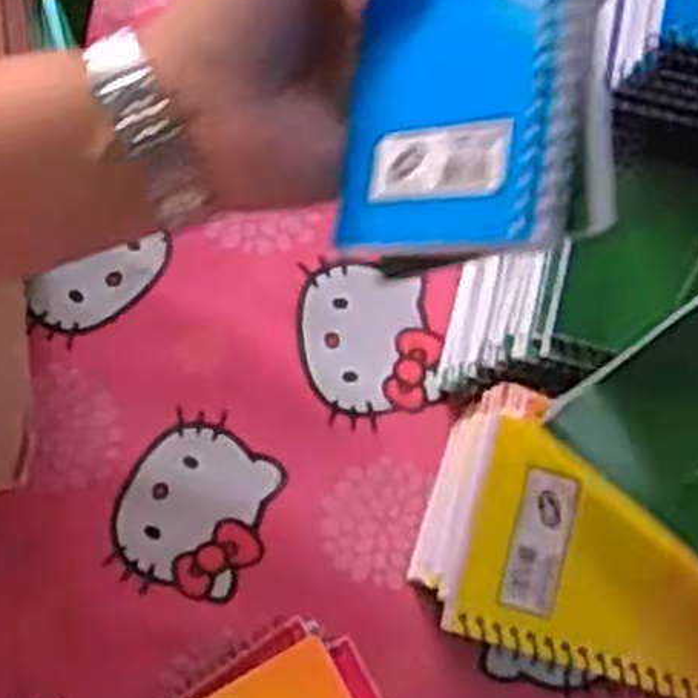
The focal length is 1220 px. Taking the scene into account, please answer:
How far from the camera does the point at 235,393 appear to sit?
61.3 cm

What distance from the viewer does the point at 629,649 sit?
1.528 ft

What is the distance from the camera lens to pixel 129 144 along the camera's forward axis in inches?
13.64

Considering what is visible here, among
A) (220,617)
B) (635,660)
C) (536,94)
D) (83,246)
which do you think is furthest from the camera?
(220,617)

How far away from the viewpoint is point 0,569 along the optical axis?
58.6 centimetres

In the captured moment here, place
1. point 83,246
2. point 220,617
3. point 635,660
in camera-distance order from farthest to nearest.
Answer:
point 220,617
point 635,660
point 83,246

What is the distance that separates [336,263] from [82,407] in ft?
0.49

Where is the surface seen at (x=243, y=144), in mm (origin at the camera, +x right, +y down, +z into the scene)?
(-31, -61, 359)

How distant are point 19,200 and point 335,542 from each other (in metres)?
0.32

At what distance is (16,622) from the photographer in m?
0.58

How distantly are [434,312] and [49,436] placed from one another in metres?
0.20

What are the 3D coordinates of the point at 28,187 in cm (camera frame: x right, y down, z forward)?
(-9.3, -4.7, 34.4)

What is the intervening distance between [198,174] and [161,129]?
0.065 ft

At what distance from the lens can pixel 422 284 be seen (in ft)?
2.06

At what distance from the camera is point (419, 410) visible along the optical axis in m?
0.63

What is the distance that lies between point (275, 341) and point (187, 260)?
2.40 inches

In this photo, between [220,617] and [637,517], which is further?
[220,617]

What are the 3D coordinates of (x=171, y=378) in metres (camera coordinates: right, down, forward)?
(-0.090, 0.015, 0.609)

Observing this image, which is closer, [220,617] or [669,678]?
[669,678]

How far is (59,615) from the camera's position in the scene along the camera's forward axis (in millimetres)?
588

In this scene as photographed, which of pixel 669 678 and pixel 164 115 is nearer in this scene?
pixel 164 115

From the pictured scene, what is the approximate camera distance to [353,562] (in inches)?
24.15

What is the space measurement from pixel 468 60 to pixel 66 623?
0.37m
